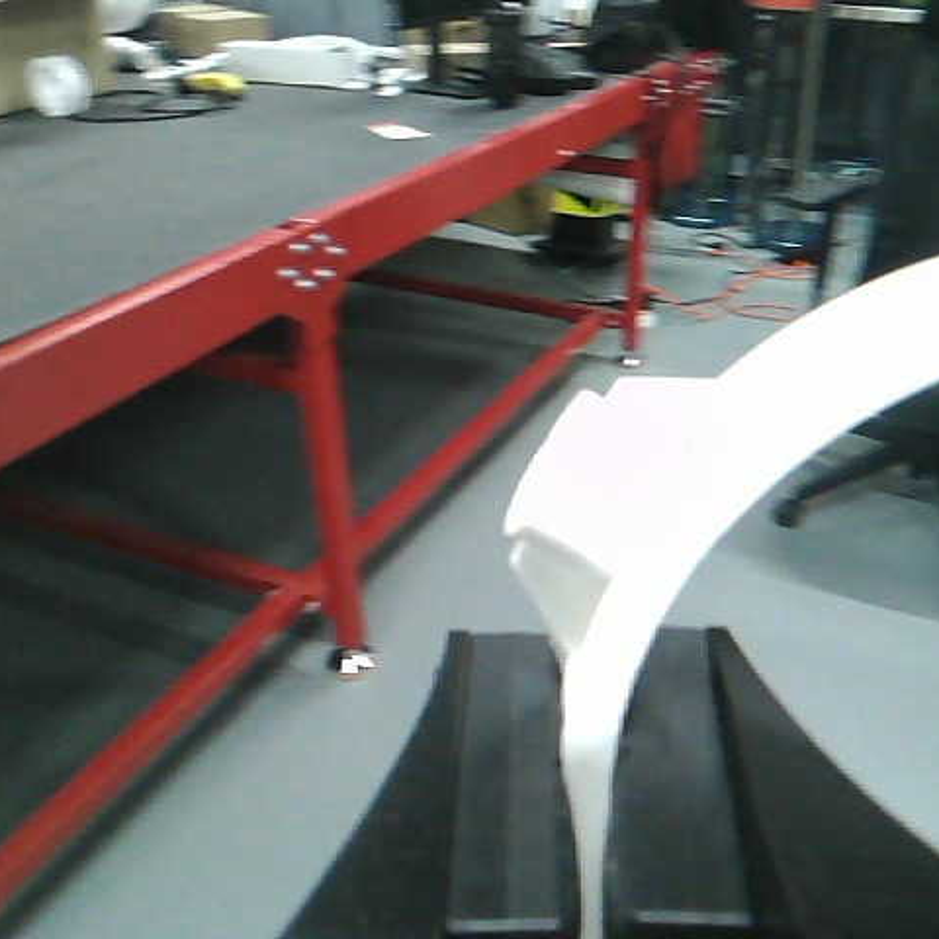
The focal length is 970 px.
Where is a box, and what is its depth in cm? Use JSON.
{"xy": [192, 28], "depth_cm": 239.9}
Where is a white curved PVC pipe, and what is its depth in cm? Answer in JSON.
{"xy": [646, 470], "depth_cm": 10.8}
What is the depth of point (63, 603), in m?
1.832
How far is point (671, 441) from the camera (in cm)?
10.8
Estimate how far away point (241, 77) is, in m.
2.256
